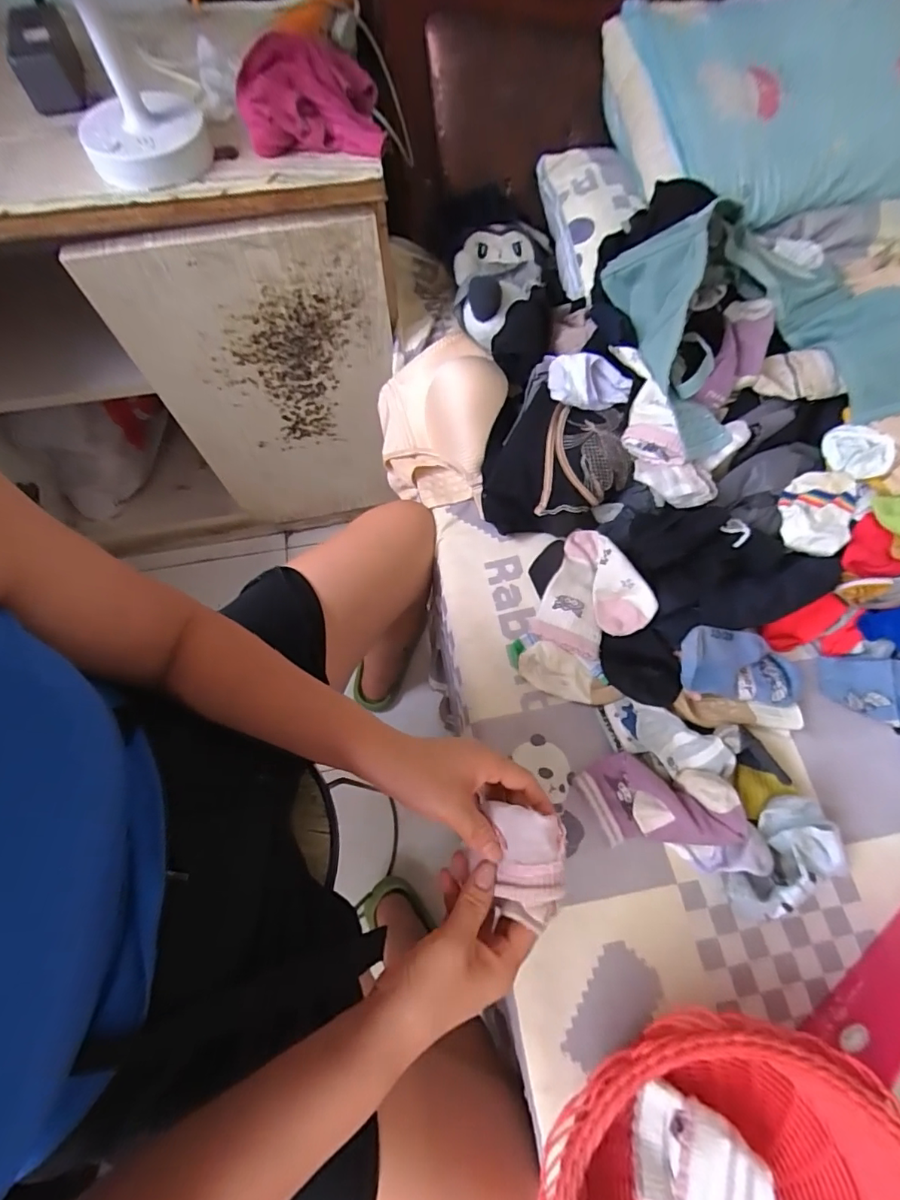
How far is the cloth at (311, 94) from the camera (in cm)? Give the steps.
Edge pixels: (235, 94), (377, 95)
Real size ~ 16.2 cm
Apparent size = sqrt((377 - 235)**2 + (95 - 94)**2) = 142 px
Focal length ~ 500 px
Distance = focal length * real size / apparent size = 500 * 16.2 / 142 = 57.0 cm
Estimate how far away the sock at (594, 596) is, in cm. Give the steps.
Edge pixels: (609, 540), (556, 645)
Real size ~ 13.7 cm
Apparent size = sqrt((609 - 556)**2 + (645 - 540)**2) = 118 px
Distance = focal length * real size / apparent size = 500 * 13.7 / 118 = 58.1 cm
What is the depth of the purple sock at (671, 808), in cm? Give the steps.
Edge pixels: (586, 802), (740, 805)
Real size ~ 15.4 cm
Apparent size = sqrt((740 - 586)**2 + (805 - 802)**2) = 154 px
Distance = focal length * real size / apparent size = 500 * 15.4 / 154 = 50.0 cm
